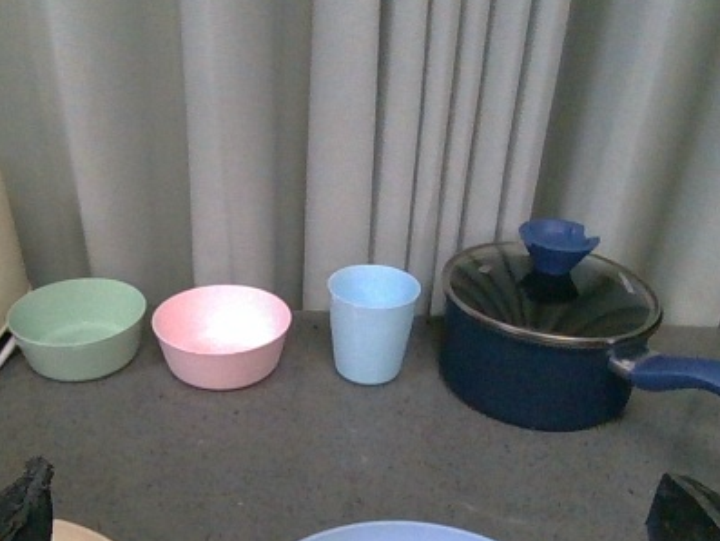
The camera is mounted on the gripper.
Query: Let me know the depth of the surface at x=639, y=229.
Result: Approx. 28 in
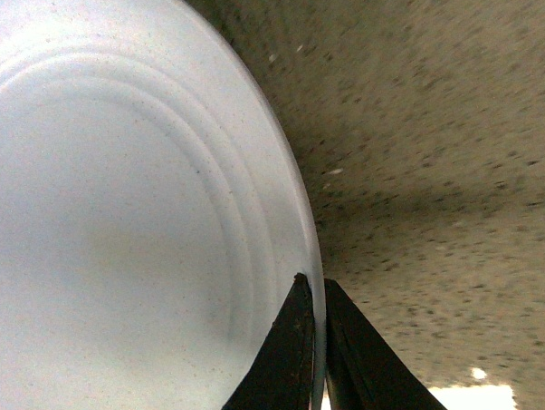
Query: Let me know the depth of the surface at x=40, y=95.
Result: Approx. 6 in
